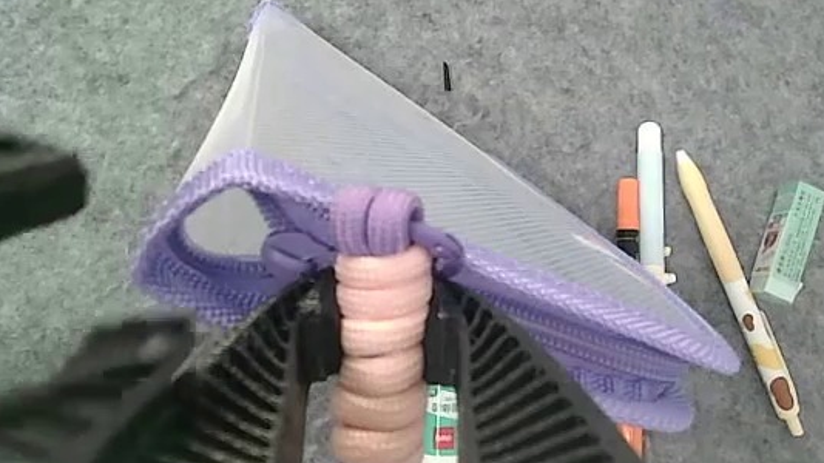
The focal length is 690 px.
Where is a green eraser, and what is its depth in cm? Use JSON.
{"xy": [789, 241], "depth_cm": 33.4}
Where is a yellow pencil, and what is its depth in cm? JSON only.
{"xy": [735, 278], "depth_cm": 33.3}
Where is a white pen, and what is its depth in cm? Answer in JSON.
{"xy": [650, 192], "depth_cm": 33.6}
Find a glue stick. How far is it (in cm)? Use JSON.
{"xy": [442, 432], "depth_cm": 30.5}
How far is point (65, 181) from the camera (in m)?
0.114
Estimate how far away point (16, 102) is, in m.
0.302
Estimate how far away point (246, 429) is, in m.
0.096
